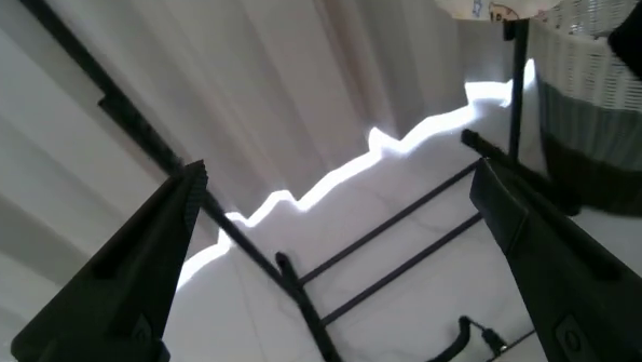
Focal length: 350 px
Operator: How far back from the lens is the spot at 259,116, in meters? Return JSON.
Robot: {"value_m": 0.995}
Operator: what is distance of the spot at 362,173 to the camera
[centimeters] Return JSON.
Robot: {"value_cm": 119.4}
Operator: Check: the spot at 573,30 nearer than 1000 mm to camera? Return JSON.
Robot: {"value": true}
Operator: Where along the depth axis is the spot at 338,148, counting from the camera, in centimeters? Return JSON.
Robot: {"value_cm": 120.7}
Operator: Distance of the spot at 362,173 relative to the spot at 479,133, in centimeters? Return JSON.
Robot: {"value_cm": 39.8}
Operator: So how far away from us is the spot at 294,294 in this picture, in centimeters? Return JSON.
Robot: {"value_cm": 87.2}
